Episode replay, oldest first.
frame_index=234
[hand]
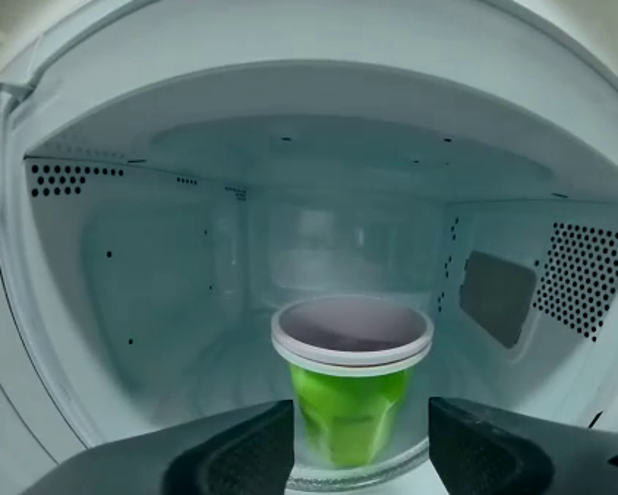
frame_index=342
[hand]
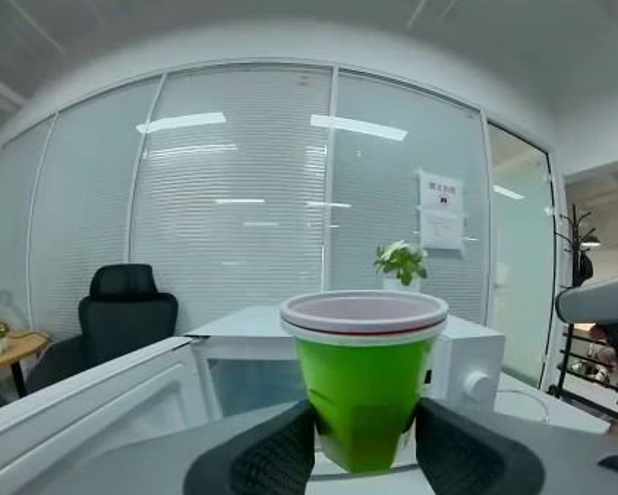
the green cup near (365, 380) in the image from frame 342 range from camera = 6 cm
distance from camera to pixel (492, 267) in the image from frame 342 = 119 cm
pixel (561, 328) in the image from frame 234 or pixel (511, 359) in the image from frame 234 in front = pixel (561, 328) in the image from frame 234
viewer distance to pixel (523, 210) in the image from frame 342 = 131 cm
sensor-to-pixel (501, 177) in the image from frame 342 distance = 132 cm
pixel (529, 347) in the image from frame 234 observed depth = 10 cm
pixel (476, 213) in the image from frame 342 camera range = 124 cm
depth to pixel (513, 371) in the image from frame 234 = 11 cm
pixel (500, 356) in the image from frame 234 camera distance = 13 cm
